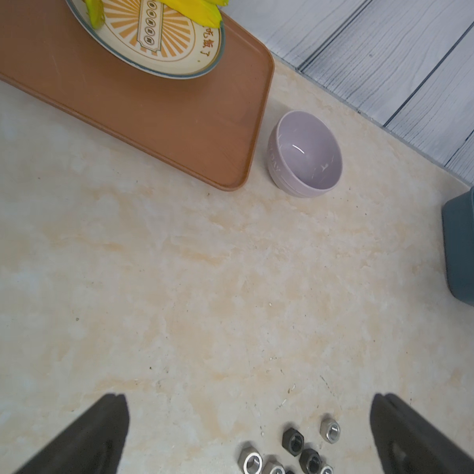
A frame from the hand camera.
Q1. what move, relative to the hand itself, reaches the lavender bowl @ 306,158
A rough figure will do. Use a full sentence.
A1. The end effector reaches the lavender bowl @ 306,158 with its fingertips after moving 10cm right, 2cm up and 36cm forward.

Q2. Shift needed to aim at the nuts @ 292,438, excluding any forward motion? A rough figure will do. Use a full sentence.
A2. Aligning the claw with the nuts @ 292,438 in the end effector's frame takes 6cm right and 25cm down.

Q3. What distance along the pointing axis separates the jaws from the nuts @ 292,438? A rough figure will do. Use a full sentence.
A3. The approach-axis offset between the TCP and the nuts @ 292,438 is 13cm.

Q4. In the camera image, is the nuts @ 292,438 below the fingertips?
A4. Yes.

